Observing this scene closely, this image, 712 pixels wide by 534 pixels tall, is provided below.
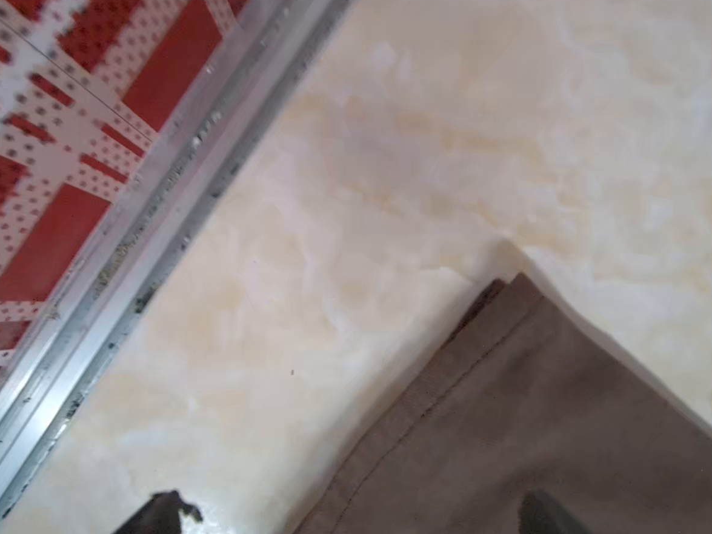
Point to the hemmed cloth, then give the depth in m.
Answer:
(579, 459), 0.188 m

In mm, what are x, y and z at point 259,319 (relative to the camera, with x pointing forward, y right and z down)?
(194, -46, 24)

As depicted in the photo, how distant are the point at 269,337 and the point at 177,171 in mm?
122

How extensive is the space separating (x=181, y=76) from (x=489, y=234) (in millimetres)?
192

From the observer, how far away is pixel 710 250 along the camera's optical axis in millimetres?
198

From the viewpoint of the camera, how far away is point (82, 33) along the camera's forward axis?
0.17m

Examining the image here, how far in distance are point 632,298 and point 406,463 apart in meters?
0.13

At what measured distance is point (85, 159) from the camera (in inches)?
8.23

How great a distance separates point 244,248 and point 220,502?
11.2 centimetres

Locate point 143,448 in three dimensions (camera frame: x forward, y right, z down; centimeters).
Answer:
(18.8, -10.1, 8.1)

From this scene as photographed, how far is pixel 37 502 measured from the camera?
185 mm

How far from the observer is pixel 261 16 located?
0.26 meters

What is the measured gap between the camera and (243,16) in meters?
0.26

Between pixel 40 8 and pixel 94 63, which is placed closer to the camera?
pixel 40 8

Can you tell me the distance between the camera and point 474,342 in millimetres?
192

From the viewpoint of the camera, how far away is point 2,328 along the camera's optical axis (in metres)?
0.22

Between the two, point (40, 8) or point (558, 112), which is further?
point (558, 112)
